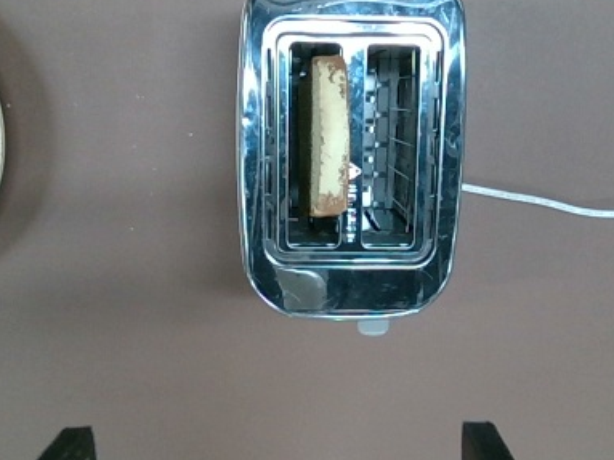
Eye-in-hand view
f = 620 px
I need the approach-axis distance from the fingertips to the toaster at column 348, row 135. (in inches)

9

In the wrist view, how should the gripper be shifted to sit in line with the toaster at column 348, row 135 in inches? Positive means right and down.

[+1, -3]

